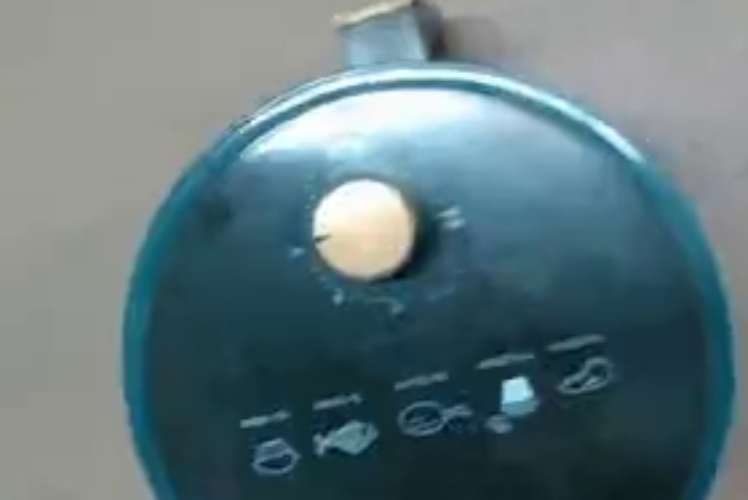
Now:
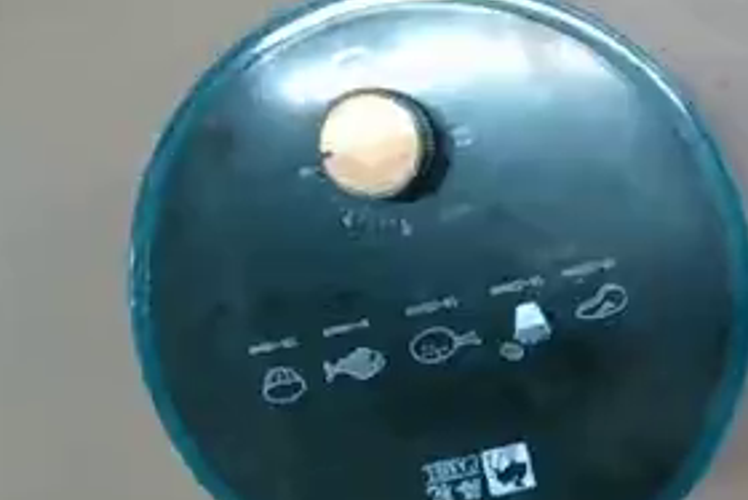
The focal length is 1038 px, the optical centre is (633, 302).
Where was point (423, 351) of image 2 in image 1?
[412, 424]
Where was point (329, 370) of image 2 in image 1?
[320, 442]
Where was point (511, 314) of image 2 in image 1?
[498, 388]
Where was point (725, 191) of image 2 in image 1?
[703, 270]
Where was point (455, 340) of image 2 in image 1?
[444, 414]
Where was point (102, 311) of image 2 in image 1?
[75, 363]
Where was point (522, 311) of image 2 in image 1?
[509, 386]
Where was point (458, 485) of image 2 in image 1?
out of view
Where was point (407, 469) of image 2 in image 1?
out of view
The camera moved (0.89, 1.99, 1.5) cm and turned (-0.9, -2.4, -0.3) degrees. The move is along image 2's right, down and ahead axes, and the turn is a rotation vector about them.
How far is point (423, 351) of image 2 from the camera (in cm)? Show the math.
In image 1: (412, 424)
Lens distortion: small
With the camera's turn undone = (412, 424) rotated by (0.9, 2.4, 0.3) degrees = (457, 406)
Parallax in y = 406 - 351 = 55 px
Pixels from centre = 406 - 302 = 104 px
Depth = (focal length · move down - pixels from centre · move ahead) / parallax = (1038 · 1.99 - 104 · 1.5) / 55 = (2065.62 - 156) / 55 = 1909.62 / 55 = 34.7 cm
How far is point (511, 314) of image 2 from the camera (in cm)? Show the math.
In image 1: (498, 388)
Lens distortion: small
With the camera's turn undone = (498, 388) rotated by (0.9, 2.4, 0.3) degrees = (542, 371)
Parallax in y = 371 - 314 = 57 px
Pixels from centre = 371 - 302 = 69 px
Depth = (focal length · move down - pixels from centre · move ahead) / parallax = (1038 · 1.99 - 69 · 1.5) / 57 = (2065.62 - 103.5) / 57 = 1962.12 / 57 = 34.4 cm
